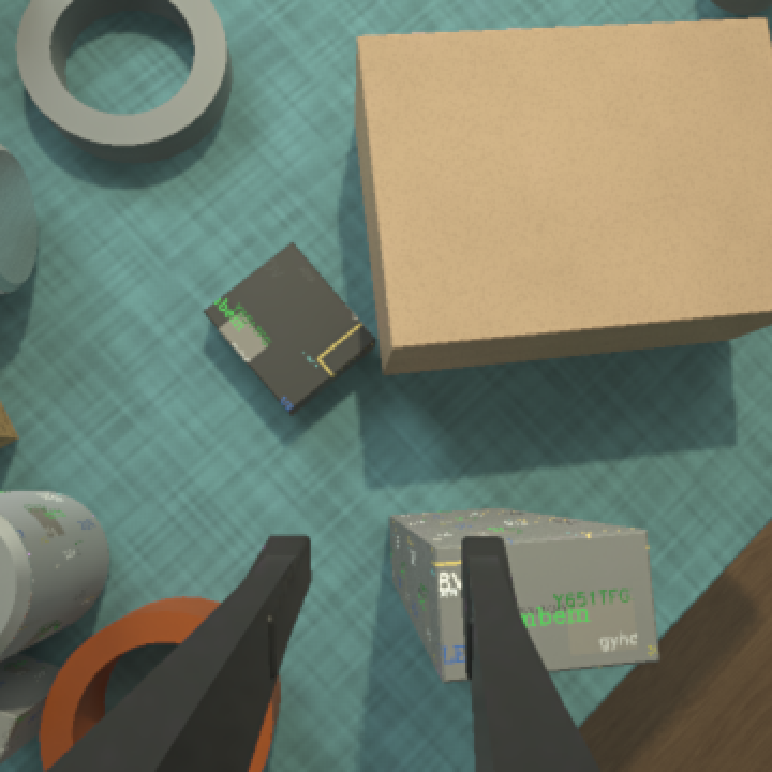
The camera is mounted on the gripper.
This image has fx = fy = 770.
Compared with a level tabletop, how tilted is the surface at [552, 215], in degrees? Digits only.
0
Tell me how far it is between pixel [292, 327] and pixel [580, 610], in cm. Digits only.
24.5
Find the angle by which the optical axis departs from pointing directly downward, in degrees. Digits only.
8
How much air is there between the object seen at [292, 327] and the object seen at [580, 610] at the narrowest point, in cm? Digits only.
7.7
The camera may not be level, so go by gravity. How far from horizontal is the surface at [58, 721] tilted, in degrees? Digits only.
0
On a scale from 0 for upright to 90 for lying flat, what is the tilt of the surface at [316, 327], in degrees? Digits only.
90
